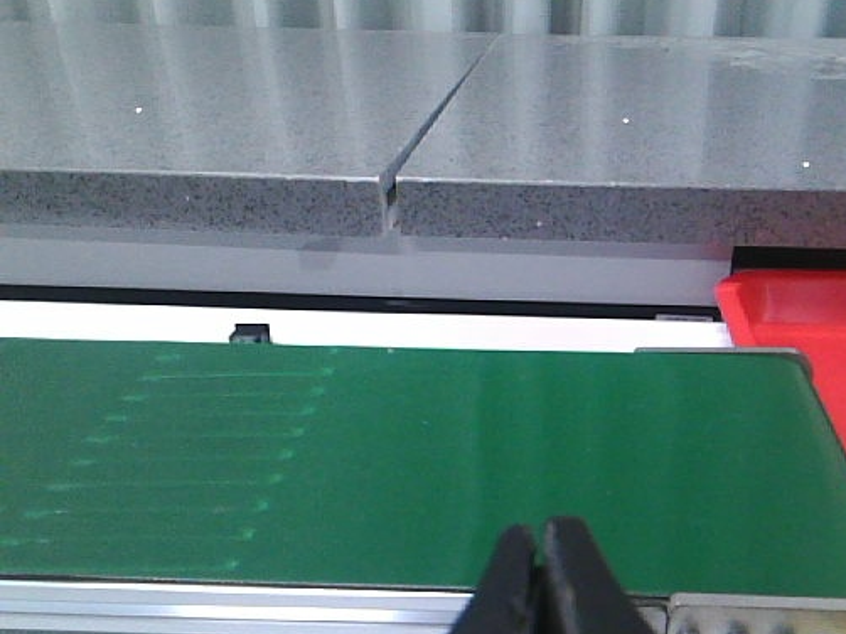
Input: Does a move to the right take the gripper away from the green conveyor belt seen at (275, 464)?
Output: Yes
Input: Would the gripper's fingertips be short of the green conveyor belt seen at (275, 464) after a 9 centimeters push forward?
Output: Yes
